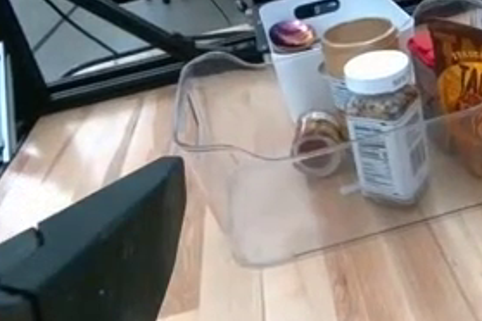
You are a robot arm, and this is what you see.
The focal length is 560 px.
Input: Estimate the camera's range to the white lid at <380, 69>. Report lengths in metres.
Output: 0.379 metres, roughly.
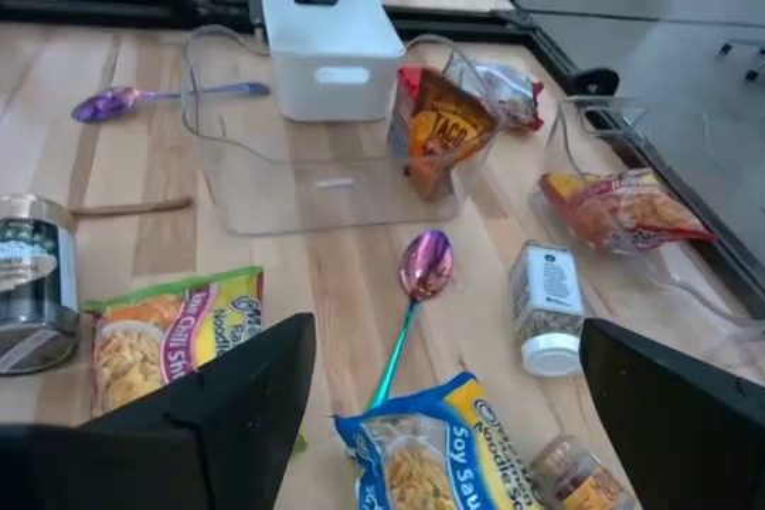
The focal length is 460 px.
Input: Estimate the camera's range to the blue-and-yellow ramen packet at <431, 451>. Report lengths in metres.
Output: 0.254 metres, roughly.
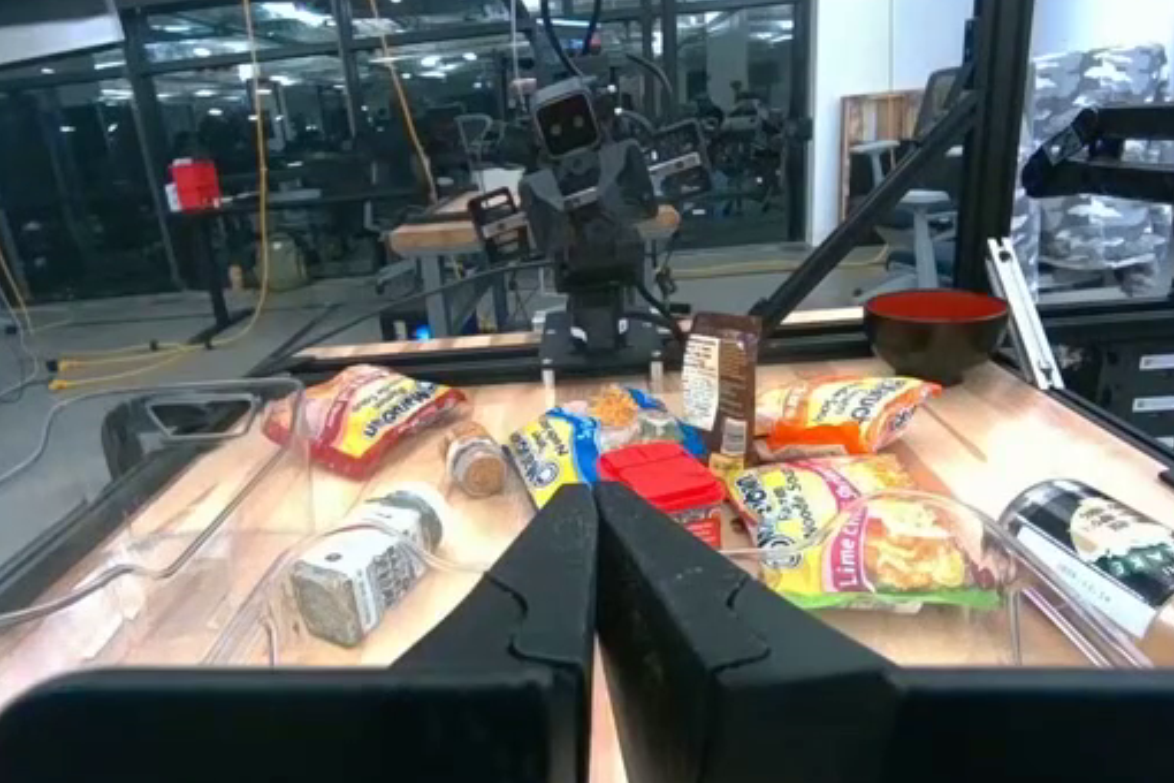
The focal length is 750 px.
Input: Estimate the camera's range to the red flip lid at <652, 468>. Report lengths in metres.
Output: 0.391 metres, roughly.
